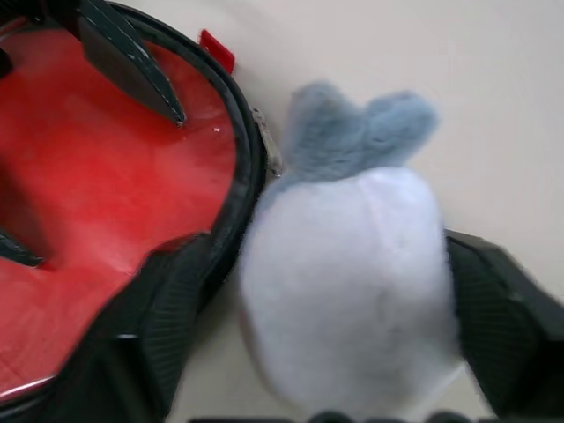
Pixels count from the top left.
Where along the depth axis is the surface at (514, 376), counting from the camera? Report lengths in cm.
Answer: 6.7
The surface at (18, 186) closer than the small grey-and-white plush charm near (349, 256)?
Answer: no
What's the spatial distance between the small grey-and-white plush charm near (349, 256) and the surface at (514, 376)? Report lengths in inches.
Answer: 1.5
